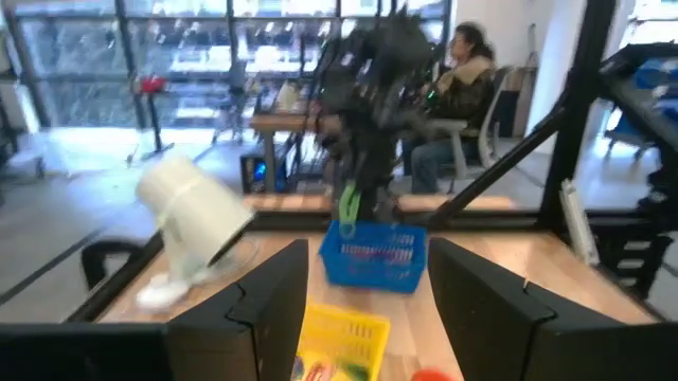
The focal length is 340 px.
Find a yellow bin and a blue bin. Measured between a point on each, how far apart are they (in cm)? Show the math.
Yellow bin: pixel (344, 334), depth ≈ 36.6 cm
Blue bin: pixel (358, 264), depth ≈ 47.6 cm
Offset in the image plane ≈ 5.7 cm
Depth offset = 47.6 − 36.6 = 11.0 cm
Distance = √(offset in the image plane² + depth offset²) = √(5.7² + 11.0²) = 12.4 cm
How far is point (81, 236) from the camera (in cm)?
236.5
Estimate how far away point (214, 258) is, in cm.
49.2
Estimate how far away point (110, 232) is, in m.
2.433
